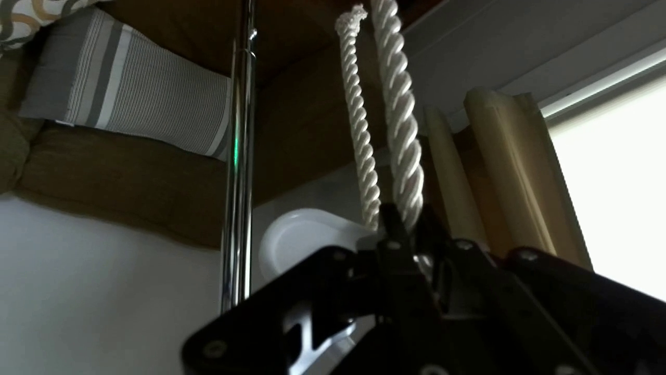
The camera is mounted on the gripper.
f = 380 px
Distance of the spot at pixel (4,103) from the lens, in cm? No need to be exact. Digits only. 97
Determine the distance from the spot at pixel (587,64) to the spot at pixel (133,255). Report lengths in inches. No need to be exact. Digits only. 60
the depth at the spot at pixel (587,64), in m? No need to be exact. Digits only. 1.10
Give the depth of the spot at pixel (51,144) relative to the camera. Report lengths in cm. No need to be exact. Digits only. 107
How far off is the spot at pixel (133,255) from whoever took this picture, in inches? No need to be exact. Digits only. 51
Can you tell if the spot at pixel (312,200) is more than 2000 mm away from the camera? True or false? False
